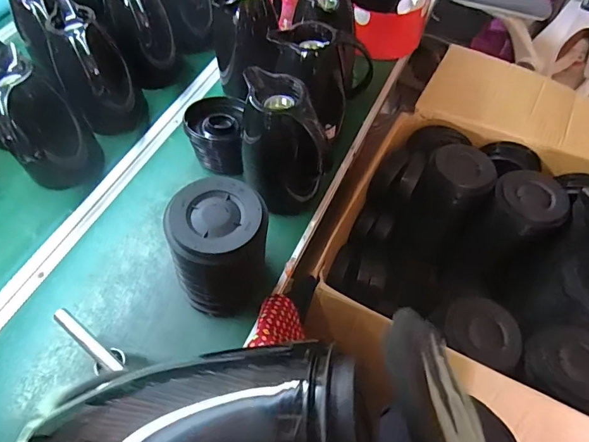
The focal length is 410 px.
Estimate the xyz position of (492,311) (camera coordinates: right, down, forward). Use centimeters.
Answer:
(32.3, 14.8, 68.2)

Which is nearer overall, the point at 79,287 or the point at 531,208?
the point at 79,287

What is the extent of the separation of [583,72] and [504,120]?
2.516 ft

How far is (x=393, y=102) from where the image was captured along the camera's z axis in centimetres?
134.5

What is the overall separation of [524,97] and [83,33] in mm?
843

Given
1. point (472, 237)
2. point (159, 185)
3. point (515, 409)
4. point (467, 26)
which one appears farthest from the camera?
point (467, 26)

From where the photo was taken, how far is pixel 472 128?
84.5cm

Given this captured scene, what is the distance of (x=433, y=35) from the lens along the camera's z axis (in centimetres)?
135.8

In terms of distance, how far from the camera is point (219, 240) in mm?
467

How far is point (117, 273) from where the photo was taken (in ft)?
2.015

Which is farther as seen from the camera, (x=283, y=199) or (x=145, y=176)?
(x=145, y=176)

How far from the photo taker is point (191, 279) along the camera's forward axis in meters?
0.557

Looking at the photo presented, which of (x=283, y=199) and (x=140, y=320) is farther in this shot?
(x=283, y=199)

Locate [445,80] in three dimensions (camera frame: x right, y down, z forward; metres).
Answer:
(0.321, -0.300, 0.882)

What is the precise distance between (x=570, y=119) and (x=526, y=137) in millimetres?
112

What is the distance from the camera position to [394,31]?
0.870 m

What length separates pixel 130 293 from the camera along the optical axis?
60.1 cm

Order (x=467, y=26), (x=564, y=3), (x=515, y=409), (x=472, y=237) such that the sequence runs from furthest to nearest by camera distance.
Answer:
(x=467, y=26) → (x=564, y=3) → (x=472, y=237) → (x=515, y=409)

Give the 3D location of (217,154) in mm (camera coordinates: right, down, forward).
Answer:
(-137, -116, 712)

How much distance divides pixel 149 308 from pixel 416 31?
766mm

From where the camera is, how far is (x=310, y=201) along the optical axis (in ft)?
2.223

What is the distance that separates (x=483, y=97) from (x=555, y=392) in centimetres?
55.8

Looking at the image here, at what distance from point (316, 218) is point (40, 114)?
519 millimetres
